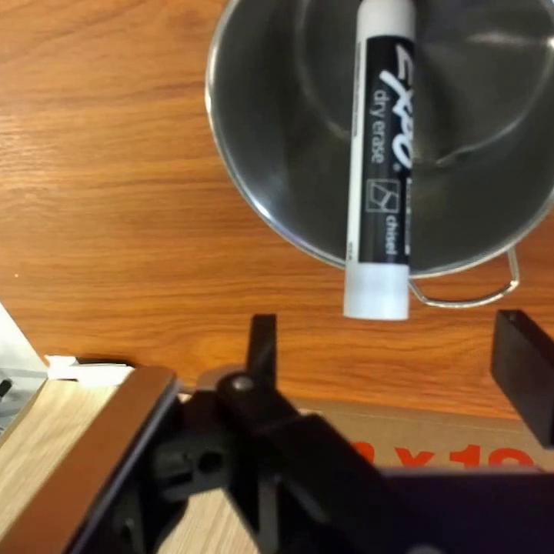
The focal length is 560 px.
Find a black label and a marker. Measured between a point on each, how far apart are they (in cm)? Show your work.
Black label: at (388, 114), depth ≈ 16.3 cm
Marker: at (378, 221), depth ≈ 16.2 cm
Difference across the image ≈ 3.2 cm
Depth difference = 16.3 - 16.2 = 0.1 cm
Straight-line distance = √(difference across the image² + depth difference²) = √(3.2² + 0.1²) = 3.2 cm
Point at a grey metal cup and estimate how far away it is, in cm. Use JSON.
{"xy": [501, 79], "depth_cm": 18.9}
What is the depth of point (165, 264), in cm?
30.9
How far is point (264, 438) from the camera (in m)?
0.096
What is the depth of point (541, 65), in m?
0.183
